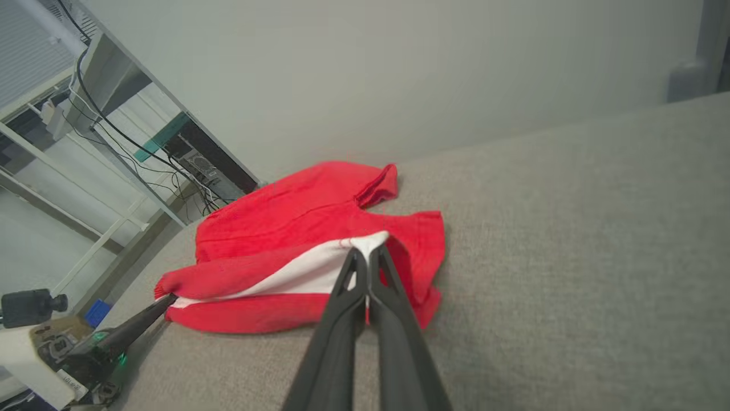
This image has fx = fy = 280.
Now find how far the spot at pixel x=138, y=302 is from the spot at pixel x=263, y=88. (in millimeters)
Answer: 445 mm.
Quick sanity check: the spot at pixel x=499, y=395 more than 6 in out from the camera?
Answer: Nope.
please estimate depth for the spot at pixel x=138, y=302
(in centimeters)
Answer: 39.3 cm.
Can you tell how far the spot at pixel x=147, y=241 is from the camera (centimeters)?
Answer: 171.2 cm.
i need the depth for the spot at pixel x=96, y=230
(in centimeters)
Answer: 161.2 cm.
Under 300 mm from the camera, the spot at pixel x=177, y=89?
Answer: Nope.
